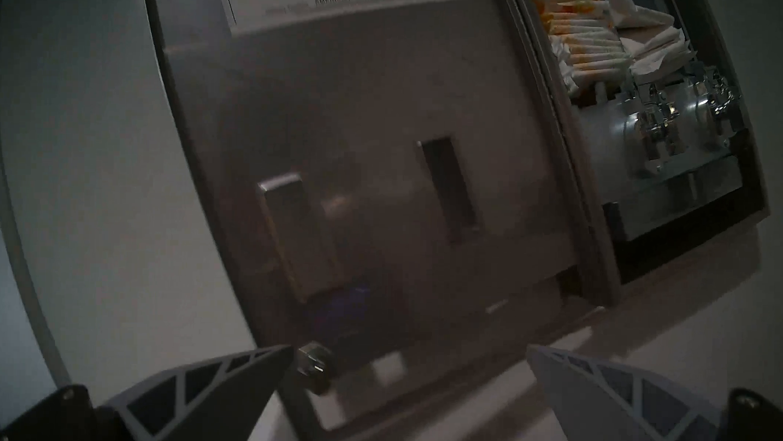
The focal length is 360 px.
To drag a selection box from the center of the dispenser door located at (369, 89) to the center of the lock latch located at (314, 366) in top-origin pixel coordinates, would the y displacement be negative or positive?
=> Positive
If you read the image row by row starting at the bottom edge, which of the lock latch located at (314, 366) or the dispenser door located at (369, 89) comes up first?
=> The lock latch
